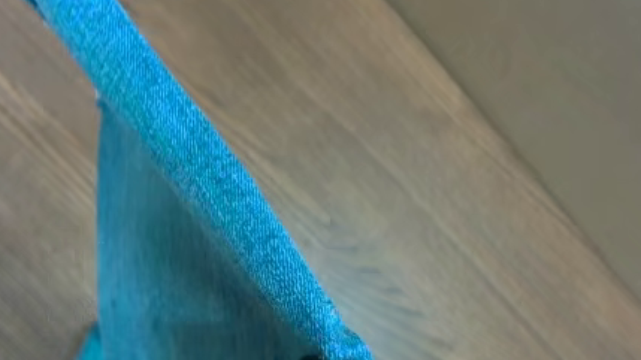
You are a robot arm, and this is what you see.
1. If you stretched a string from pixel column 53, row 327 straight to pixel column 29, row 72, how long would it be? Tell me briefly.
The distance is about 0.198 metres.
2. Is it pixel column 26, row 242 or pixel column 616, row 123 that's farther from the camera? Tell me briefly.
My answer is pixel column 616, row 123.
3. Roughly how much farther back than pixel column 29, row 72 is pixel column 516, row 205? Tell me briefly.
Around 0.196 metres deeper.
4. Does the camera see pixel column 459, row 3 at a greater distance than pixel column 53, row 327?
yes
